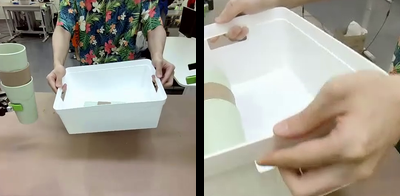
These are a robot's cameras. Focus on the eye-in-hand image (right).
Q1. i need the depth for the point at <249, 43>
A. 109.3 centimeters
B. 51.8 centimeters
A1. B.

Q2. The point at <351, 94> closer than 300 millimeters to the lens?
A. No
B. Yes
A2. B.

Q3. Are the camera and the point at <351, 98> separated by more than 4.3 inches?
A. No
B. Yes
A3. B.

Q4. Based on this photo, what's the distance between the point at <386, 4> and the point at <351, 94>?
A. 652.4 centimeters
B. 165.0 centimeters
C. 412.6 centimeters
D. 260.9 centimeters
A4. C.

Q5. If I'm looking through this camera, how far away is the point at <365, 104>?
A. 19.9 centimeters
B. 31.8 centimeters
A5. A.

